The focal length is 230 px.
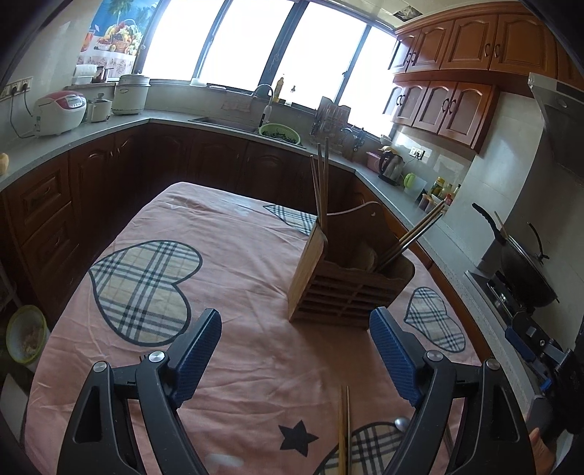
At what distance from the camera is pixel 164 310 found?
250 millimetres

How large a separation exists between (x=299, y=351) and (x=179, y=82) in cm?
223.9

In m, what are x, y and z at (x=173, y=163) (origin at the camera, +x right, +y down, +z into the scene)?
(-0.813, -0.574, 1.253)

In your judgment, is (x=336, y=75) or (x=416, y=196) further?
(x=336, y=75)

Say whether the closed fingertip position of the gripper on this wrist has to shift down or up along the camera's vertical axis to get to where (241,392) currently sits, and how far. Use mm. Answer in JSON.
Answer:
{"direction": "down", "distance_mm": 122}

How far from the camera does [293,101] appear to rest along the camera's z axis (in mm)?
1651

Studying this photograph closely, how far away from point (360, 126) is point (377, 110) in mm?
248

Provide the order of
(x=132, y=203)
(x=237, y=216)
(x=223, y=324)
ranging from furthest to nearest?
(x=132, y=203) → (x=237, y=216) → (x=223, y=324)

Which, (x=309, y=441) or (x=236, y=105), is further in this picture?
(x=236, y=105)

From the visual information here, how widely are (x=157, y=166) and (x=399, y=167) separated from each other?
1716mm

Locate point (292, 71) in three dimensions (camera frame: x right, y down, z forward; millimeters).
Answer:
(-28, -1595, 1542)

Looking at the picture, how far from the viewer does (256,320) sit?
0.30m

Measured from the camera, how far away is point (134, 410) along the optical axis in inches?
5.46

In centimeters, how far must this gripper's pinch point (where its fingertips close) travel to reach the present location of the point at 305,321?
21.1

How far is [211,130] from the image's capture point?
1165 millimetres

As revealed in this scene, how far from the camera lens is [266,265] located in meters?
0.40

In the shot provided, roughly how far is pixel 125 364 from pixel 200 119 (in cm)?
166.9

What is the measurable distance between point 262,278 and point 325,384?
0.20m

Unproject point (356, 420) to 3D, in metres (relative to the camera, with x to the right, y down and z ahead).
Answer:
(0.076, 0.212, 0.215)

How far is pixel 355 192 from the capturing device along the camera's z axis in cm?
135.0

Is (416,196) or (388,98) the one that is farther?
(388,98)

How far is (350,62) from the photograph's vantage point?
1.50m

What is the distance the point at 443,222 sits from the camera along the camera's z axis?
99.1 centimetres

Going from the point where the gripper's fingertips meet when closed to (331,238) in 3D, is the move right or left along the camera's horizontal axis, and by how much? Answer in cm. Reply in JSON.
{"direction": "right", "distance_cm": 5.0}

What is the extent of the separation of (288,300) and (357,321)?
0.380ft

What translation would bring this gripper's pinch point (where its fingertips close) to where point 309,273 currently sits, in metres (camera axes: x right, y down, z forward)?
(0.018, -0.006, 0.149)

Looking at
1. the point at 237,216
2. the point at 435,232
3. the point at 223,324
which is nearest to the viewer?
the point at 223,324
